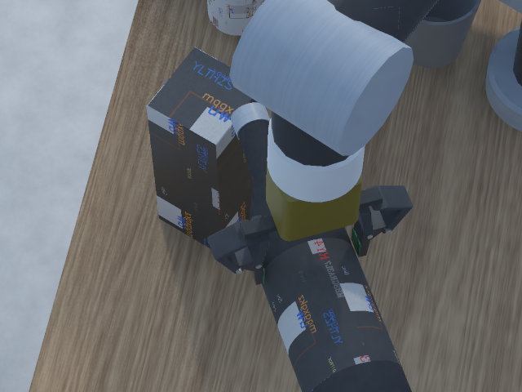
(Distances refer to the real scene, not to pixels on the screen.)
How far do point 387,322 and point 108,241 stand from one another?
0.263 m

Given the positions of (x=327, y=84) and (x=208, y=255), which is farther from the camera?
(x=208, y=255)

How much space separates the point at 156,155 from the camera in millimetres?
1701

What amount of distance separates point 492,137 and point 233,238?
1.519ft

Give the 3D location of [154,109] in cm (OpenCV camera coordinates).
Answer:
(-8.8, -7.2, 163.5)

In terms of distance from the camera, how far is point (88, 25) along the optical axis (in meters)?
2.774

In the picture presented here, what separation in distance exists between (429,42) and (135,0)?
1027 millimetres

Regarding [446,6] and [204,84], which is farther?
[446,6]

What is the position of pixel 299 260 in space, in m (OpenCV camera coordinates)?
(0.029, 0.048, 1.488)

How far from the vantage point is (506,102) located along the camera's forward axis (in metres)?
1.825

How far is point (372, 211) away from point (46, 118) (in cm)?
125.9

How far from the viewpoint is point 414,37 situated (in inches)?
72.21

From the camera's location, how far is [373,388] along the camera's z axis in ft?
4.684

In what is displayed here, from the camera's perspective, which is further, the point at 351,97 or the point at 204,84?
the point at 204,84

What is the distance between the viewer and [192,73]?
1652mm

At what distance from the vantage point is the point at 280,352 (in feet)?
5.703

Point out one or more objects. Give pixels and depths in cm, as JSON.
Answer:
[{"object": "box", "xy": [199, 149], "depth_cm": 164.0}]

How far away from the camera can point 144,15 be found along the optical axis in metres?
1.916
